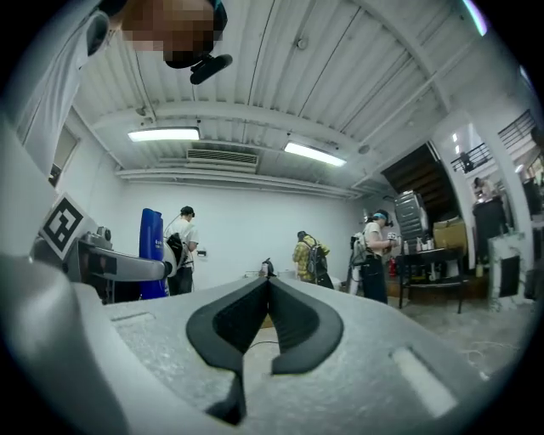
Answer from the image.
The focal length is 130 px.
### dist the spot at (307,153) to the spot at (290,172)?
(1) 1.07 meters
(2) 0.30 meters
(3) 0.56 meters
1

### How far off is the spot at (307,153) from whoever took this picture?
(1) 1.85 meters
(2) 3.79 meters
1

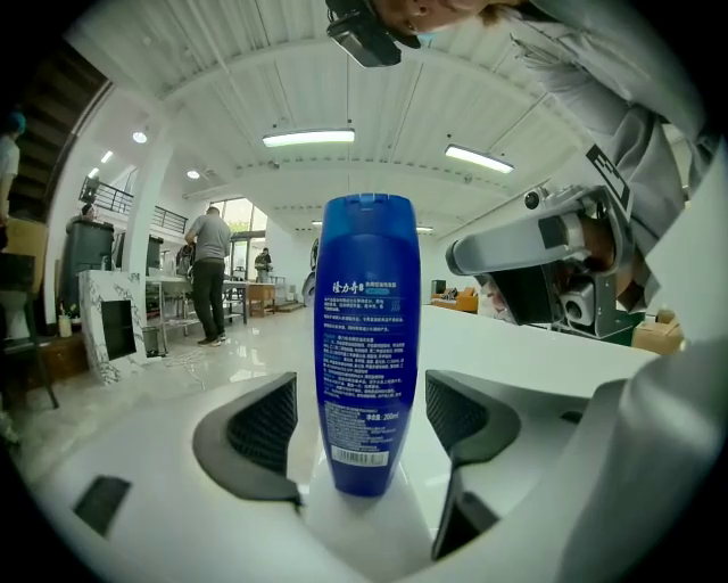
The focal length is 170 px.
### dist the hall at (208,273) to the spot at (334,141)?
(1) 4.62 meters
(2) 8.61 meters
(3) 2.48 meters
3

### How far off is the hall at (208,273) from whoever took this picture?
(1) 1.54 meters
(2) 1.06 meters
1

